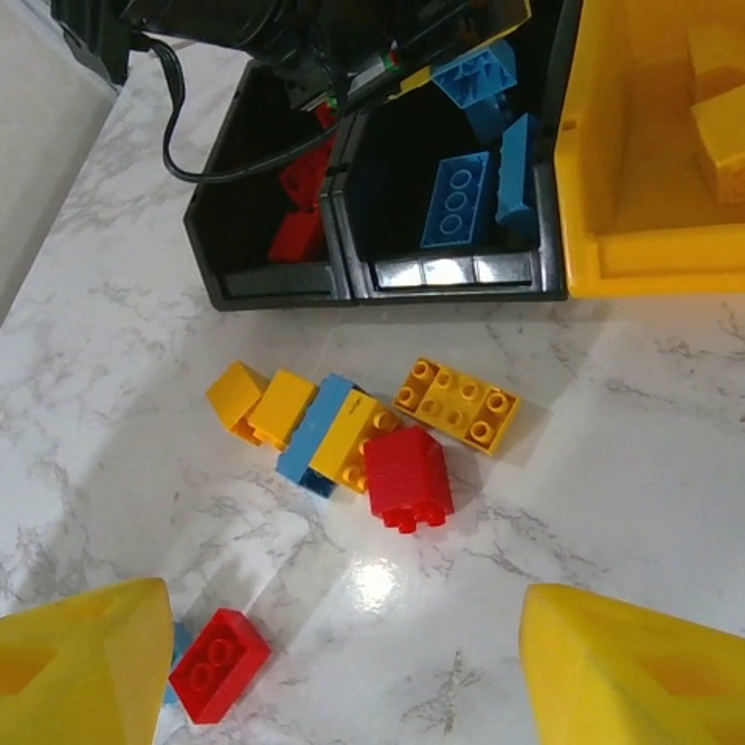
Gripper needs clearance from the blue brick located at x=483, y=73. Right or left?
=> Left
is the blue brick located at x=483, y=73 down or up from the yellow brick located at x=289, y=395 in the frame
=> Up
To line up with the yellow brick located at x=289, y=395, should the gripper head left or head right?
=> Left
